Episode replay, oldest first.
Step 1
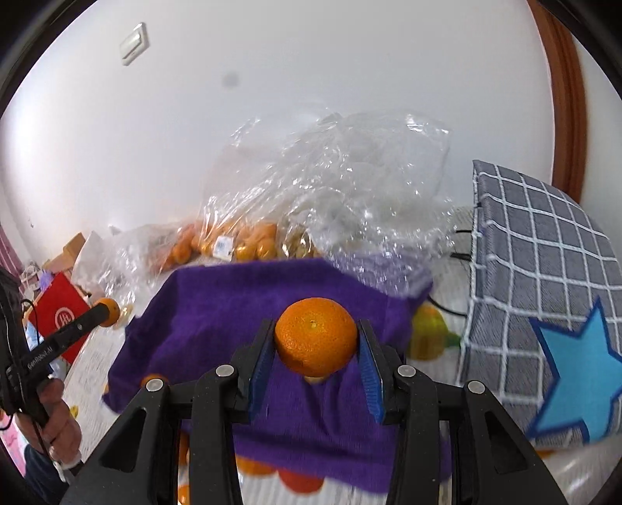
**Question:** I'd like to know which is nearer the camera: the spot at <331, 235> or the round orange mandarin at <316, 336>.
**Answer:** The round orange mandarin at <316, 336>

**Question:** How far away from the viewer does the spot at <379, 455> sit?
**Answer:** 0.108 meters

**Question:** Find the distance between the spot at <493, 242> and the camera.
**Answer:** 0.185 meters

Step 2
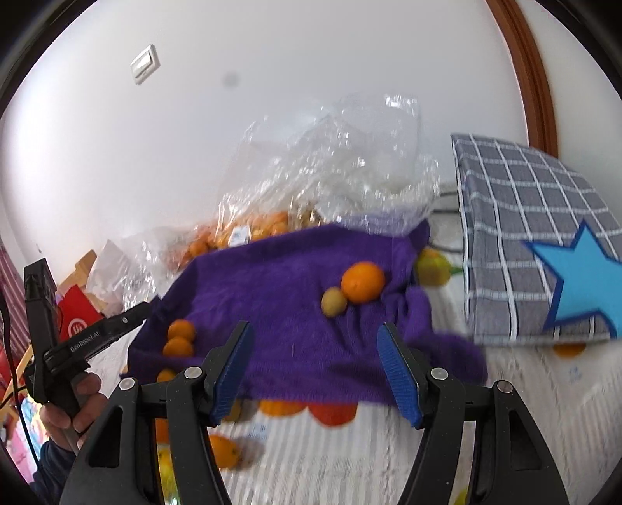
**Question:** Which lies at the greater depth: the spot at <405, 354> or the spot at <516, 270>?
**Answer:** The spot at <516, 270>

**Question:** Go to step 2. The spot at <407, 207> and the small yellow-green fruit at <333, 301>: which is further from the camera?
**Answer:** The spot at <407, 207>

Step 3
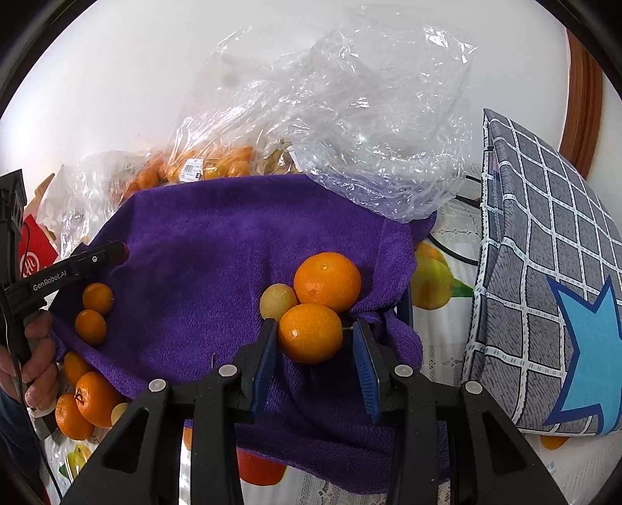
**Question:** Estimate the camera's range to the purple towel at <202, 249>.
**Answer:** 0.206 meters

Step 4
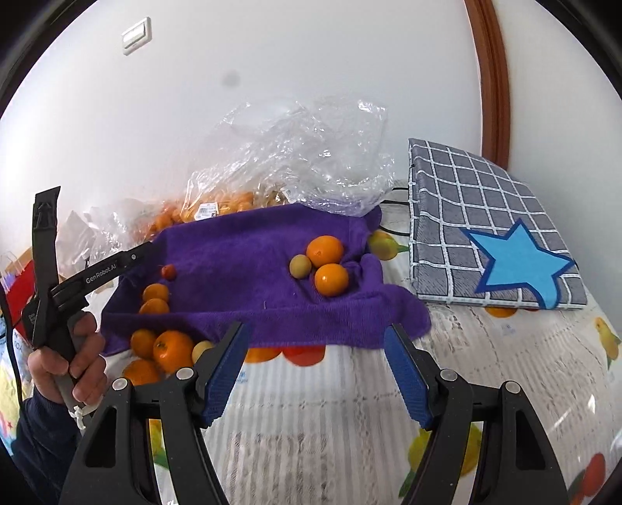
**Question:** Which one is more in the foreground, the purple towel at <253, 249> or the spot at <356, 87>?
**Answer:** The purple towel at <253, 249>

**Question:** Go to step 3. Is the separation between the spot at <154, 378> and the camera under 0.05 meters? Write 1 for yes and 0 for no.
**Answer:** 0

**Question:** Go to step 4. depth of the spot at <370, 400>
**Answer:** 0.152 meters

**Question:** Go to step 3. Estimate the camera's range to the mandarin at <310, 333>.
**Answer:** 0.107 meters

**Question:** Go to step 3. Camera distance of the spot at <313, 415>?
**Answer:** 0.101 meters

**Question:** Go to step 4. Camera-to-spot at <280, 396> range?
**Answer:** 0.165 meters

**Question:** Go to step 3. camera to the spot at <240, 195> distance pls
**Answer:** 0.228 meters

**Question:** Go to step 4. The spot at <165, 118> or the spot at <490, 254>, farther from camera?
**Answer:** The spot at <165, 118>

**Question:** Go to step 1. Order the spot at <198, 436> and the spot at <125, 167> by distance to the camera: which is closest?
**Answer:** The spot at <198, 436>

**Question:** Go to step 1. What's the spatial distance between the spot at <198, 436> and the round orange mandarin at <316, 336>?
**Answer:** 0.067 meters

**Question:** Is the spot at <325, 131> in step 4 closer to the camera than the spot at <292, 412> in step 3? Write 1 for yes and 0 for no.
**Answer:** 0

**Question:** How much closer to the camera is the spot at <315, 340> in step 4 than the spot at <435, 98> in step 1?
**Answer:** 0.076 meters

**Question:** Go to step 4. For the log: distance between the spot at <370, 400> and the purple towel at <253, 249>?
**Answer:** 0.247 meters

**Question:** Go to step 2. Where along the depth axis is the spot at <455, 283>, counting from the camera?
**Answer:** 0.205 meters

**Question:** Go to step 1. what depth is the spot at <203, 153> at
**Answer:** 0.399 meters

